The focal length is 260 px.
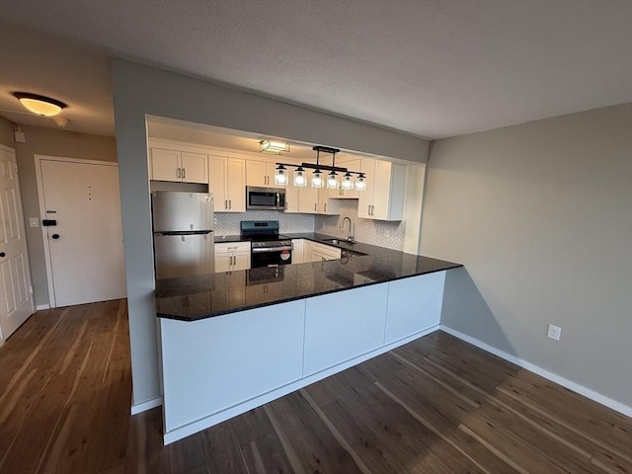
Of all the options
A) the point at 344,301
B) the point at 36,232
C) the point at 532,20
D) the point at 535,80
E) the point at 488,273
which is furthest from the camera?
the point at 36,232

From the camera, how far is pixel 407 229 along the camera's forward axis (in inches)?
141

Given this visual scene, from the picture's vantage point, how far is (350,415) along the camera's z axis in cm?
192

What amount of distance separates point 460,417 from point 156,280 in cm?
256

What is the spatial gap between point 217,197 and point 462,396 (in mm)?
3739

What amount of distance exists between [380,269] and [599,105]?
2146mm

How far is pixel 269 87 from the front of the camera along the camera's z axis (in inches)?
73.8

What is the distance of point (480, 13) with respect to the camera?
108 cm

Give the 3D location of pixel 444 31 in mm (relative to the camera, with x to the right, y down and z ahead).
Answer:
(601, -960, 1212)

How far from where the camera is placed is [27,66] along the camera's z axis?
167cm

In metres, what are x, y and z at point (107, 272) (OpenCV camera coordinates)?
(-3.10, 0.52, 3.86)

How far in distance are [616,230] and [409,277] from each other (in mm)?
1605

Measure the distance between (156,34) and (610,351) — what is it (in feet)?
12.5

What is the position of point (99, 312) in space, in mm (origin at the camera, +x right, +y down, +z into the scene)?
(-2918, 1017, 3498)

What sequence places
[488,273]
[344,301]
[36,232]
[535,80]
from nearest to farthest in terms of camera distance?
[535,80] → [344,301] → [488,273] → [36,232]

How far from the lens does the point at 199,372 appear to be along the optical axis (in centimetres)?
171

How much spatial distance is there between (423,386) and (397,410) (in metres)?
0.41

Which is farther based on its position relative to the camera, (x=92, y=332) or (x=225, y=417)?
(x=92, y=332)

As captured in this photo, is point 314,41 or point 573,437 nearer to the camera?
point 314,41

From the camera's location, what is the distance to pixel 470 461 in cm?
161

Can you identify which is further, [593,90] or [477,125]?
[477,125]

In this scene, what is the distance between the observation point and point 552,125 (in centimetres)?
230

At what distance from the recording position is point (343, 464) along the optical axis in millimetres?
1556
